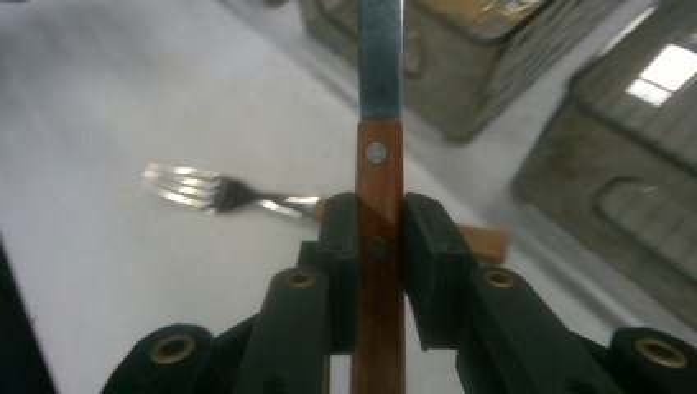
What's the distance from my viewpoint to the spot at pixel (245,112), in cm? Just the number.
23.8
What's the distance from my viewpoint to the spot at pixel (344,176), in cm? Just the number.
21.0
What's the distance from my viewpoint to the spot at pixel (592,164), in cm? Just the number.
13.7
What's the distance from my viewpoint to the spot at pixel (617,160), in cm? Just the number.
12.6
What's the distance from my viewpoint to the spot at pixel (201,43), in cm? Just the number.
27.1
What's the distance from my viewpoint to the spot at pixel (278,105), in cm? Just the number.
23.7
